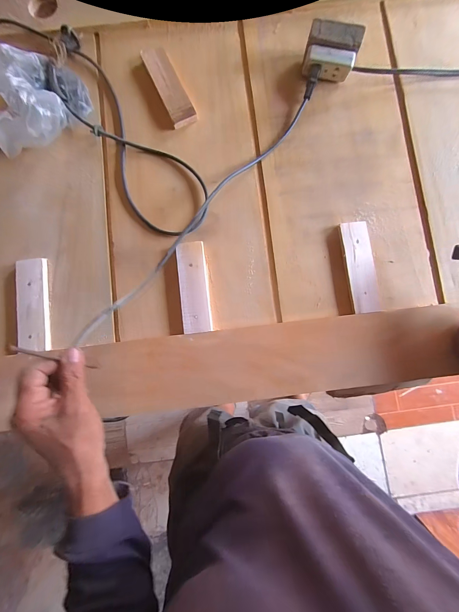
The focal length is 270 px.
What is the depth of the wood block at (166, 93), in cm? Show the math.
Edge pixels: (150, 49), (187, 125)
Real size ≈ 15.2 cm
Apparent size = √((187 − 150)² + (125 − 49)²) = 85 px
Depth = focal length × real size / apparent size = 270 × 15.2 / 85 = 48.3 cm
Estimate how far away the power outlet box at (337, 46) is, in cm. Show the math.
Edge pixels: (338, 21), (324, 81)
Real size ≈ 10.5 cm
Apparent size = √((338 − 324)² + (81 − 21)²) = 62 px
Depth = focal length × real size / apparent size = 270 × 10.5 / 62 = 45.7 cm
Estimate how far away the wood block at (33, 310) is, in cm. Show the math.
Edge pixels: (31, 258), (34, 351)
Real size ≈ 15.2 cm
Apparent size = √((34 − 31)² + (351 − 258)²) = 93 px
Depth = focal length × real size / apparent size = 270 × 15.2 / 93 = 44.1 cm
